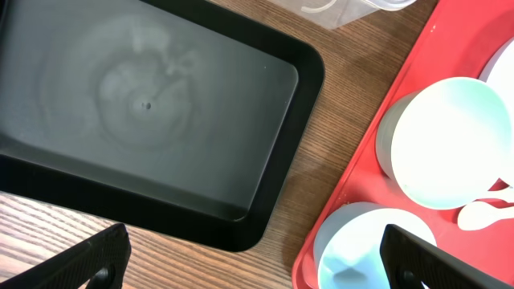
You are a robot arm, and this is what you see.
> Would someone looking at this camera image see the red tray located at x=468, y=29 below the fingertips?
No
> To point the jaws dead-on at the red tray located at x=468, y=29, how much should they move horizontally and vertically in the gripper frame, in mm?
215 millimetres to the right / 63 millimetres up
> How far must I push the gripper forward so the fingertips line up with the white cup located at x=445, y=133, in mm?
180 millimetres
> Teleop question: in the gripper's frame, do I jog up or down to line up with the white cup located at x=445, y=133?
Down
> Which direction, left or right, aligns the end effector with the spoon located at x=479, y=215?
Right
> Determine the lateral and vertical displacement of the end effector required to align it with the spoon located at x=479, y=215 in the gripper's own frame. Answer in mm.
252 millimetres to the right / 129 millimetres down
